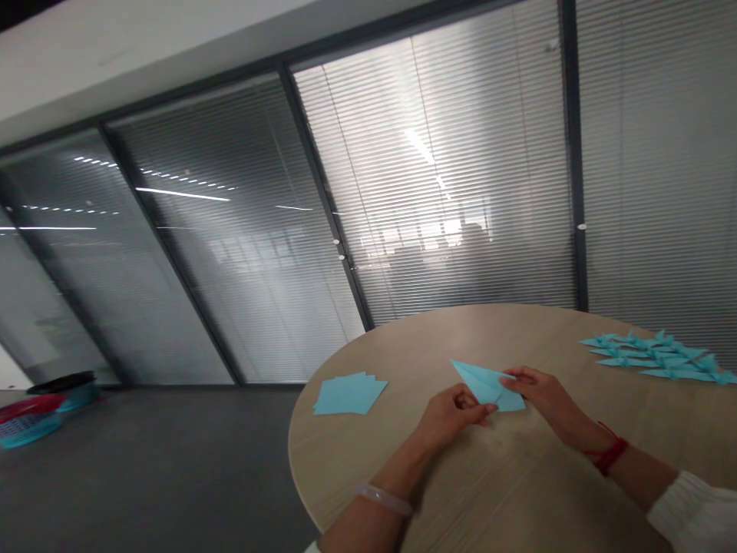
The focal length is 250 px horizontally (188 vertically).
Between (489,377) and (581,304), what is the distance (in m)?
1.008

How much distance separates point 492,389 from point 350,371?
0.391m

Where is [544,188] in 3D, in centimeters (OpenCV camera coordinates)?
(74.0, -49.9, 90.6)

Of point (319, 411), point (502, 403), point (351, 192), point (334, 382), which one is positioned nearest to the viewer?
point (502, 403)

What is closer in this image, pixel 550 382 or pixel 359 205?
pixel 550 382

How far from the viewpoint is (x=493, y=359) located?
0.551 metres

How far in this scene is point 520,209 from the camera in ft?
3.160

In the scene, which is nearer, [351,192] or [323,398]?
[323,398]

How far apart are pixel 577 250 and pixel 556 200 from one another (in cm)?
30.4

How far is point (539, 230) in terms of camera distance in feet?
3.149

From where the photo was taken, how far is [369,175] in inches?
46.04

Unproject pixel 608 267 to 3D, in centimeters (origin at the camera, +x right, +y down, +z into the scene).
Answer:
(105.3, -5.5, 88.1)

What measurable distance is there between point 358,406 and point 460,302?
2.770 feet

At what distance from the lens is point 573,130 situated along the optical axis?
2.543 ft

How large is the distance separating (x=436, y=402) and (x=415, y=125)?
50.69 inches

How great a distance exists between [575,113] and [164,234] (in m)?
2.243

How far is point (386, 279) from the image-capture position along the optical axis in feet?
4.457

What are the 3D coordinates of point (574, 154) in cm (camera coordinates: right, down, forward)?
(79.8, -64.0, 81.1)

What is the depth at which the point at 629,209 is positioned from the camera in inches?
32.18

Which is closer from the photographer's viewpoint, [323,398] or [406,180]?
[323,398]

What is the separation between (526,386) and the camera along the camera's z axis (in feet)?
1.018

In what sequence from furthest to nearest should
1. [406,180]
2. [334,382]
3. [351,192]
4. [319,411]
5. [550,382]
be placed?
[351,192], [406,180], [334,382], [319,411], [550,382]

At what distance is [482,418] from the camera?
32.2 centimetres
